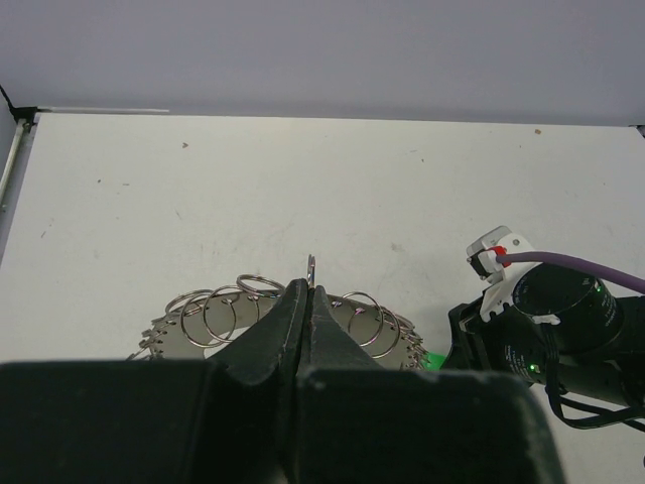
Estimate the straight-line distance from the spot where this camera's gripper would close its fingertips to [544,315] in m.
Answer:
0.205

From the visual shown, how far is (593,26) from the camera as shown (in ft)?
2.002

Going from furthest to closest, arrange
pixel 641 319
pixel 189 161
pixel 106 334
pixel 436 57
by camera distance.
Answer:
pixel 436 57, pixel 189 161, pixel 106 334, pixel 641 319

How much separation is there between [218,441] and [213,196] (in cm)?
53.2

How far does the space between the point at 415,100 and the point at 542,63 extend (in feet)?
0.707

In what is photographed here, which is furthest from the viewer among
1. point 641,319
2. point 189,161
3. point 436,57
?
point 436,57

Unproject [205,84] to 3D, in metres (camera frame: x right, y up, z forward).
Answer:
(-0.173, 0.244, 0.592)

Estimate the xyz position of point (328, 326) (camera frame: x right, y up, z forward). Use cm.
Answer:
(0.2, -2.0, 10.0)

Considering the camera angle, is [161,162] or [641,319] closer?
[641,319]

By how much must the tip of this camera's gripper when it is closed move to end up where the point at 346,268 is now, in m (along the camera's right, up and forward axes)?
(0.039, -0.012, 0.375)

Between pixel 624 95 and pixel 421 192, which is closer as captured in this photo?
pixel 421 192

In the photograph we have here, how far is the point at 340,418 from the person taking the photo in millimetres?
31

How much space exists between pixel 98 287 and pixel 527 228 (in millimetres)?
608

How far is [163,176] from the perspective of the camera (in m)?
0.550

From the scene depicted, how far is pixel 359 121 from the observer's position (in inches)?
26.83

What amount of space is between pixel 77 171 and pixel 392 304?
0.457 m

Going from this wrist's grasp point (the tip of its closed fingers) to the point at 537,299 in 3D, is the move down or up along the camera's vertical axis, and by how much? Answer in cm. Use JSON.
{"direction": "down", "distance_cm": 2.1}

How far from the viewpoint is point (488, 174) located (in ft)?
2.185

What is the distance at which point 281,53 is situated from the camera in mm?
569

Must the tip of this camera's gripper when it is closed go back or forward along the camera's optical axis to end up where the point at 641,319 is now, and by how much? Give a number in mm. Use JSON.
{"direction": "forward", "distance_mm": 120}

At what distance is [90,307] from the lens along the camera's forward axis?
44.0 centimetres

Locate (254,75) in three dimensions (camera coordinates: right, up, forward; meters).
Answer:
(-0.099, 0.258, 0.593)

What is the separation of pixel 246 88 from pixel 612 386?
22.70 inches

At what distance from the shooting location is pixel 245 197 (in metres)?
0.556

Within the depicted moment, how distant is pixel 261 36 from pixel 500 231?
0.412 meters

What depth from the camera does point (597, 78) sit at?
70.3 cm
